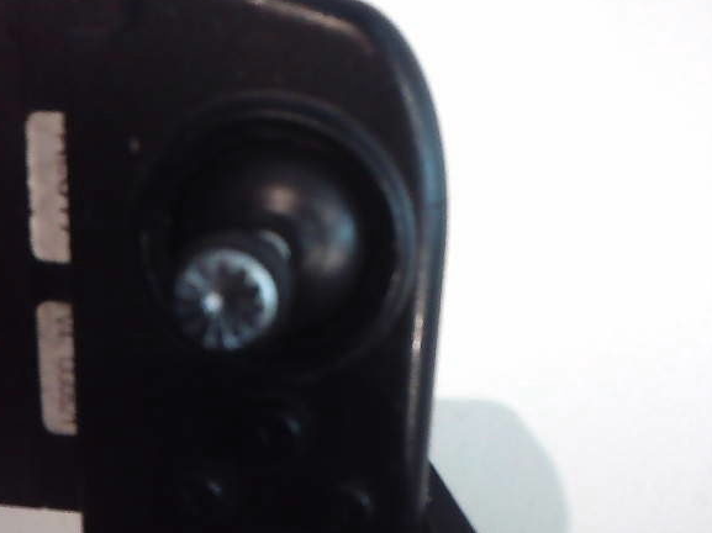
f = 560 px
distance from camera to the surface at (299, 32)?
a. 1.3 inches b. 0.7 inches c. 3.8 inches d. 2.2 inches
d. 2.2 inches
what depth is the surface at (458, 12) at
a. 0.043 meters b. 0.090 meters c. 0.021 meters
b. 0.090 meters
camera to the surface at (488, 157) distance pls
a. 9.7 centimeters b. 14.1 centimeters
a. 9.7 centimeters
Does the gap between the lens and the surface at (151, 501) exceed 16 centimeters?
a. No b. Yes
a. No
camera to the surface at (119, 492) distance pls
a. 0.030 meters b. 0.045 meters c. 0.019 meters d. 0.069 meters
d. 0.069 meters
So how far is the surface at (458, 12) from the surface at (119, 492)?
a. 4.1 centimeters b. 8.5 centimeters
b. 8.5 centimeters
